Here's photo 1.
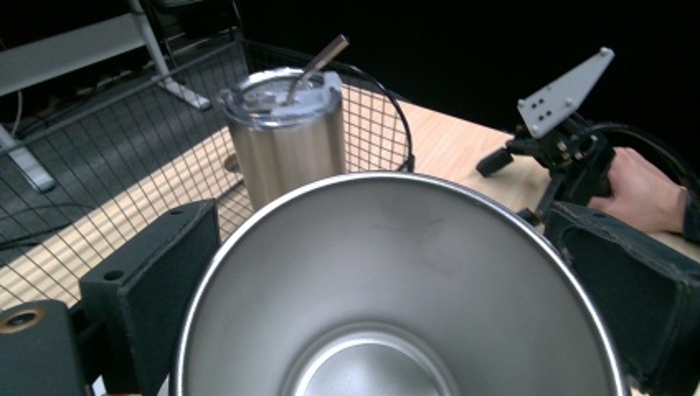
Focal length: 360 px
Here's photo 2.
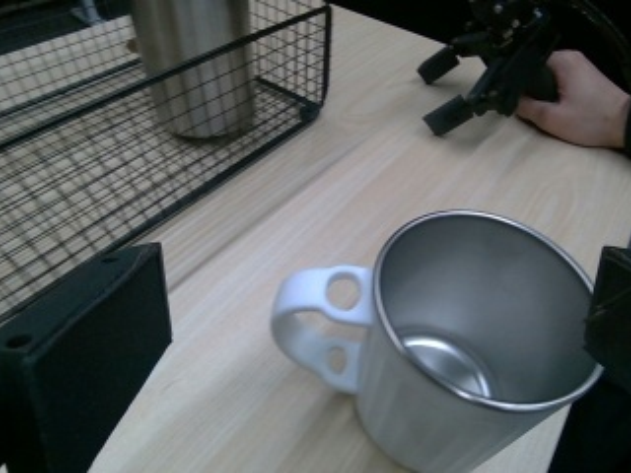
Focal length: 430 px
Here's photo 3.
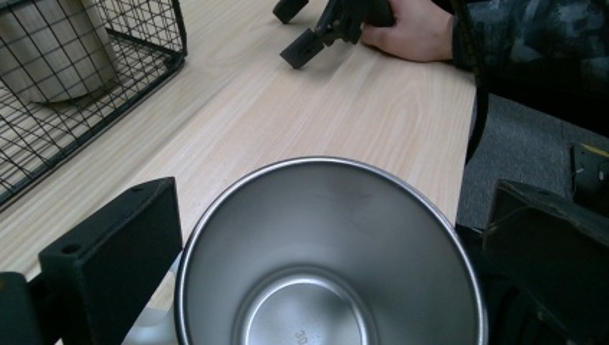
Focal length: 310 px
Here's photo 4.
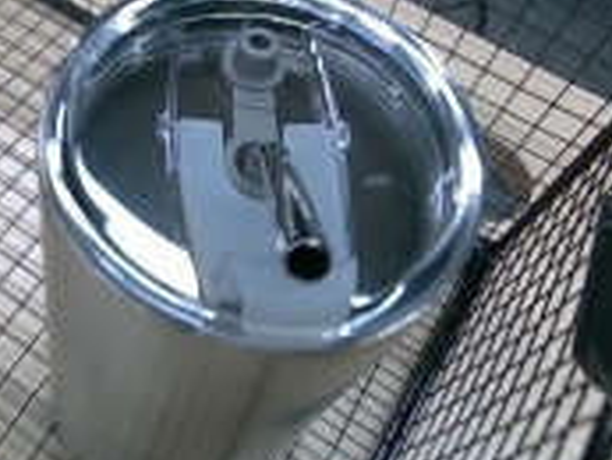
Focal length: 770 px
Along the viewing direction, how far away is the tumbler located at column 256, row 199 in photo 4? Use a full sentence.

The tumbler located at column 256, row 199 in photo 4 is at a depth of 0.14 m.

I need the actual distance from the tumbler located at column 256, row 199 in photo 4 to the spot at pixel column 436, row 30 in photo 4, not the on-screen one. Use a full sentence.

The distance of the tumbler located at column 256, row 199 in photo 4 from the spot at pixel column 436, row 30 in photo 4 is about 0.31 m.

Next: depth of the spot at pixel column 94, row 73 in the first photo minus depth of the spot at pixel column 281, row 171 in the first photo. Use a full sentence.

Along the viewing axis, the spot at pixel column 94, row 73 in the first photo lies beyond the spot at pixel column 281, row 171 in the first photo by 1.67 m.

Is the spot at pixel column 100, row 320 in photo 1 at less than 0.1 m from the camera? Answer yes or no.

Yes

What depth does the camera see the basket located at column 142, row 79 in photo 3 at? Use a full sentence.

Along the camera's viewing axis, the basket located at column 142, row 79 in photo 3 is 0.29 m out.

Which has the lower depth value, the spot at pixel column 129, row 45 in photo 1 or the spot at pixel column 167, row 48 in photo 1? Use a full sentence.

Measured from the camera, the closer of the spot at pixel column 129, row 45 in photo 1 and the spot at pixel column 167, row 48 in photo 1 is the spot at pixel column 129, row 45 in photo 1.

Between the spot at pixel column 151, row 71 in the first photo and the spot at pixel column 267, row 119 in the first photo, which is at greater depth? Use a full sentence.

Comparing the spot at pixel column 151, row 71 in the first photo with the spot at pixel column 267, row 119 in the first photo, the object at greater depth is the spot at pixel column 151, row 71 in the first photo.

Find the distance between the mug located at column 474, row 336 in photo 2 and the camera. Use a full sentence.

The scene depth at the mug located at column 474, row 336 in photo 2 is 0.23 m.

